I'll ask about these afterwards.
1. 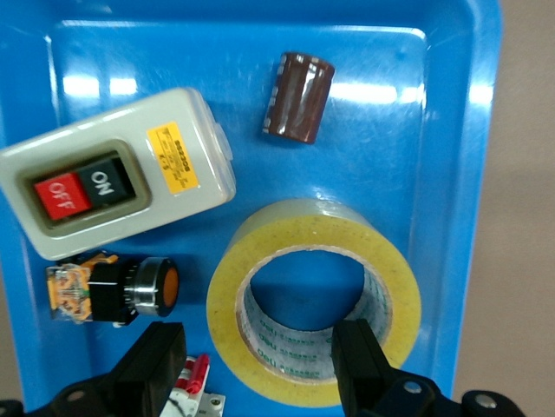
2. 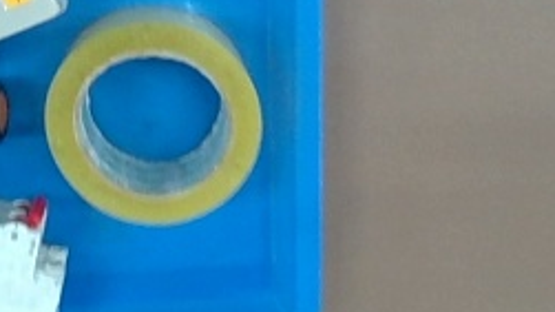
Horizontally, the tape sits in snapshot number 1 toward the right.
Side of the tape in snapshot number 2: left.
